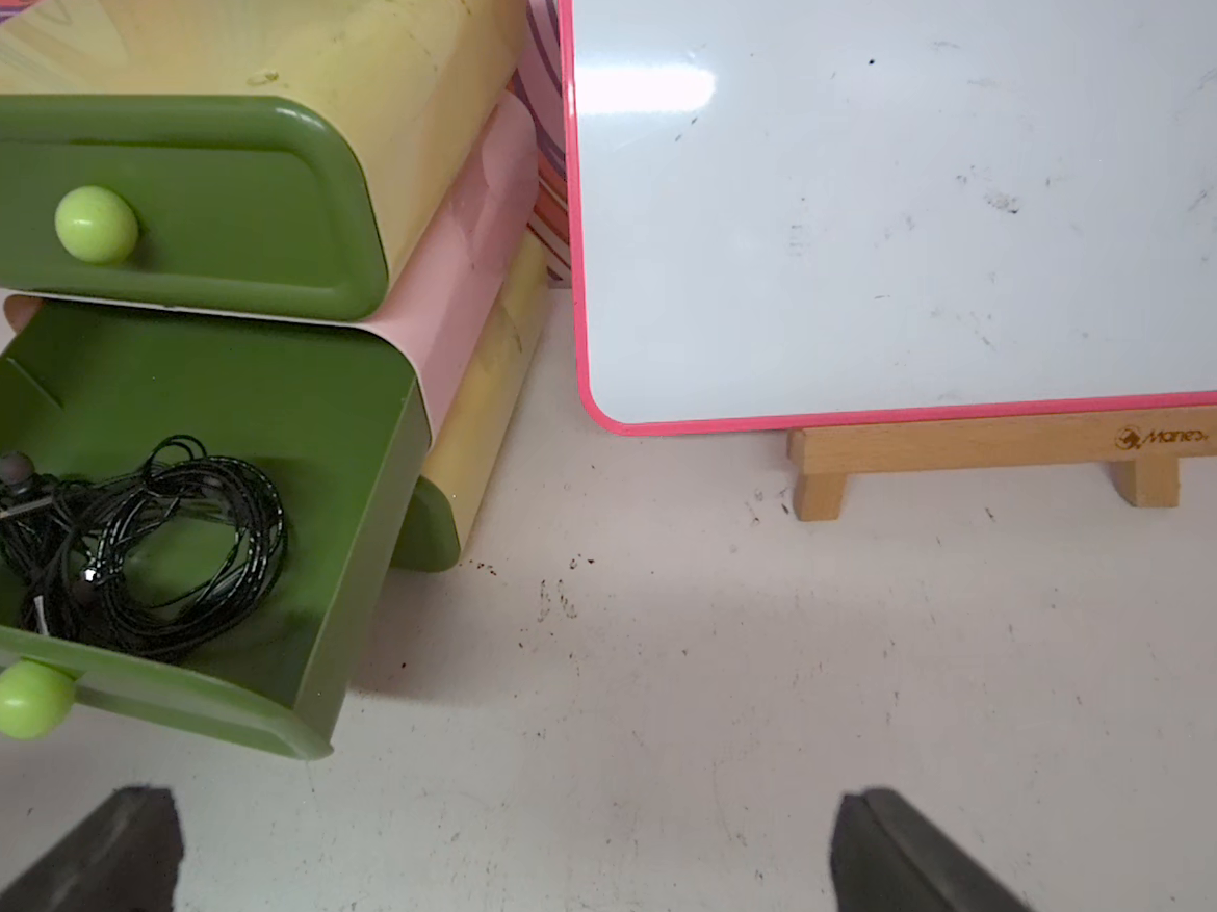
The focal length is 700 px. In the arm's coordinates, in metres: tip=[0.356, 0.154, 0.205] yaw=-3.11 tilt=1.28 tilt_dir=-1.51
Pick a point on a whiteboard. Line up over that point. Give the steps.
Whiteboard: at (999, 80)
Spot straight below the gripper: below the image
Gap right in the image ≈ 0.196 m
Gap up in the image ≈ 0.273 m
Image right, in the arm's axes = (cos(yaw), sin(yaw)) = (cos(-3.11), sin(-3.11)) = (-1.000, -0.032)
Image up, in the arm's axes = (-sin(yaw), cos(yaw)) = (0.032, -1.000)
Move = gap right × image right + gap up × image up = 0.196 × (-1.000, -0.032) + 0.273 × (0.032, -1.000) = (-0.187, -0.279) m
Target = tip + move = (0.356, 0.154) + (-0.187, -0.279) = (0.169, -0.125) m
Distance to move = √((-0.187)² + (-0.279)²) = 0.336 m
Already lined up (within 0.02 m)? 0.336 ≥ 0.02, so no
